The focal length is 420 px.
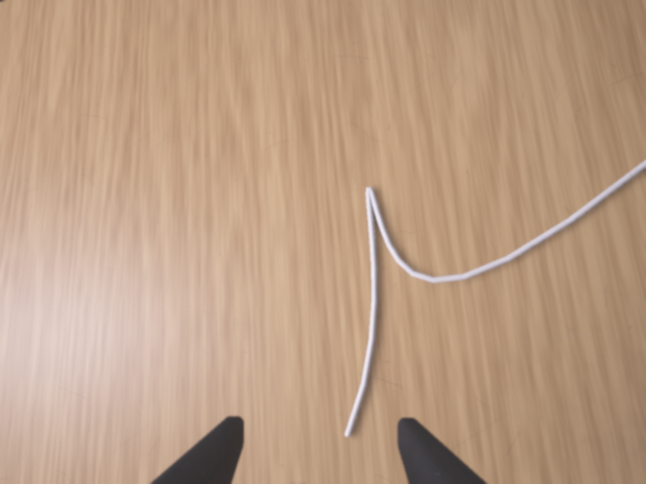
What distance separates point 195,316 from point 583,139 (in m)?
0.260

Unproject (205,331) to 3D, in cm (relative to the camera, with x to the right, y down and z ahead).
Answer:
(-7.7, 5.9, 27.6)

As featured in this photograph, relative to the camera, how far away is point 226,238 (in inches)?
11.27

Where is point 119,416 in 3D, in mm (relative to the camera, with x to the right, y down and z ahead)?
(-135, 116, 279)

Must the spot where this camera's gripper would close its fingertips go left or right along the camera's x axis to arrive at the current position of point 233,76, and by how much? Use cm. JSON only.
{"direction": "left", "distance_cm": 6.6}

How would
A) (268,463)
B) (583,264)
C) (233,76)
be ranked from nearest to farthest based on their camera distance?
1. (583,264)
2. (268,463)
3. (233,76)

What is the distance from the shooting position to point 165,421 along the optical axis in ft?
0.886

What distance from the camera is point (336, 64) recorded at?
0.293m

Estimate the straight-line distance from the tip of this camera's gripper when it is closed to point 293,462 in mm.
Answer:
117

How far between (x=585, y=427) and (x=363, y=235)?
153 millimetres

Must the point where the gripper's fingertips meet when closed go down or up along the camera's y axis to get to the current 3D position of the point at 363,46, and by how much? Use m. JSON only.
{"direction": "up", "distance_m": 0.201}

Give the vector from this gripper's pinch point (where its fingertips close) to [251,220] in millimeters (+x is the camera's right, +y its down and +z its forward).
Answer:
(-47, -81, 138)

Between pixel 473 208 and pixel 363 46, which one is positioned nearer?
pixel 473 208

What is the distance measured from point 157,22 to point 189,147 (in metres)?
0.121

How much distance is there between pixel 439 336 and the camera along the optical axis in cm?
23.8

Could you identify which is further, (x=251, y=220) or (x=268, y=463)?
(x=251, y=220)

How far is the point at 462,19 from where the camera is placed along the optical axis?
0.902ft

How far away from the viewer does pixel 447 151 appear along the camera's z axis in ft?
0.850

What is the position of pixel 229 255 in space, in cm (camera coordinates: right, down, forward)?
(-6.3, 0.9, 28.3)

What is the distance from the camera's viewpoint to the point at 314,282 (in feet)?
0.865

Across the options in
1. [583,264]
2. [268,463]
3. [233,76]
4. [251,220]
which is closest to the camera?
[583,264]

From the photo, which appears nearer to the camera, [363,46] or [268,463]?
[268,463]

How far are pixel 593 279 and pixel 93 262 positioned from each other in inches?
12.80

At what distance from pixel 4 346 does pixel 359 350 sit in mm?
270

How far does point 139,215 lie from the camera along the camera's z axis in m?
0.309

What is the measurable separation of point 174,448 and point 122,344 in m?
0.078

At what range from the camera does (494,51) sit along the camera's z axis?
265 millimetres
